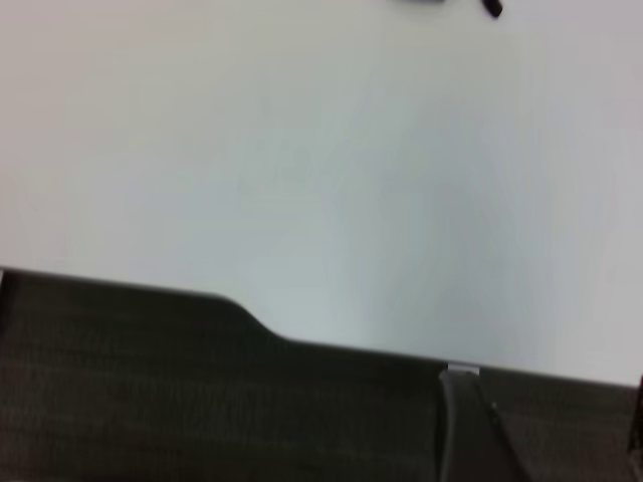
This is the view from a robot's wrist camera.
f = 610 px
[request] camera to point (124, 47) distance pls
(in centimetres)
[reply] Roughly 49.7 centimetres
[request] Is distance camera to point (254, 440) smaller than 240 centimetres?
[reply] Yes
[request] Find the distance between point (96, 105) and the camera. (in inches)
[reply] Roughly 19.1 inches
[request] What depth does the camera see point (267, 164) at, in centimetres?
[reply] Roughly 47.1 centimetres
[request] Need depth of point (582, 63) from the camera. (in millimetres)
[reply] Roughly 484 millimetres
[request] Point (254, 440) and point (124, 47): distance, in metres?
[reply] Roughly 0.966 metres
